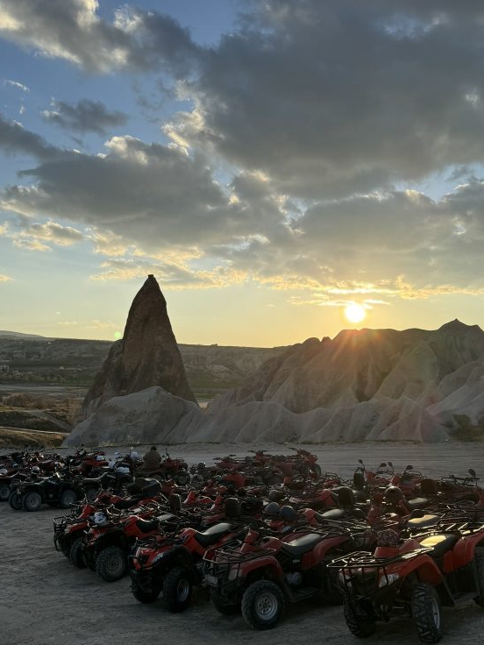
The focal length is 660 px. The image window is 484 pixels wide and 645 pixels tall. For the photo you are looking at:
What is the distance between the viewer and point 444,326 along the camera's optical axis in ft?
248

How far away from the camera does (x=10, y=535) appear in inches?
645

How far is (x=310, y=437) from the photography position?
4791cm

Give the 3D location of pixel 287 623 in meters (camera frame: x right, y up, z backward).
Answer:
(0.59, -3.95, -8.61)

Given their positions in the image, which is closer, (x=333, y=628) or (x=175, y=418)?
(x=333, y=628)

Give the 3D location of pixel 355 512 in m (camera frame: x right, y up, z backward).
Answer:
(1.96, -3.29, -11.37)

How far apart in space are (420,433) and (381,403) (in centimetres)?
745

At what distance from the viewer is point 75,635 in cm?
861

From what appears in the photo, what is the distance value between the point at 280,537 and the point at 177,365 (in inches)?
2316

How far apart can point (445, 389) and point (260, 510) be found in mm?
49614

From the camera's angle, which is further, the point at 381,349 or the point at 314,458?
the point at 381,349

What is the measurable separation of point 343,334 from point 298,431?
1052 inches

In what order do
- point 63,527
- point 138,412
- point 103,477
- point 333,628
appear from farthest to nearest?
point 138,412 > point 103,477 > point 63,527 > point 333,628

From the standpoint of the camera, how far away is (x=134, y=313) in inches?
2706

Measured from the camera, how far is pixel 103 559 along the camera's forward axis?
11548 mm

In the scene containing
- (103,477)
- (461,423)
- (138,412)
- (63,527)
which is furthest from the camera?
(138,412)

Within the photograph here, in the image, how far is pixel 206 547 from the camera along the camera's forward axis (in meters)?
9.75

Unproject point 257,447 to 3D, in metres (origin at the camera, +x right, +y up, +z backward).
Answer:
(1.00, -8.19, -42.90)

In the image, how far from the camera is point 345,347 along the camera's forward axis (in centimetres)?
7301

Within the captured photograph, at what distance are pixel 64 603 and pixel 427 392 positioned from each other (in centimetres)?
5353

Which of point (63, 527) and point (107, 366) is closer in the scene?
point (63, 527)

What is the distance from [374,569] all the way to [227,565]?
2176 millimetres

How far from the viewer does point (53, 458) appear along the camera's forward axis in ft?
84.1
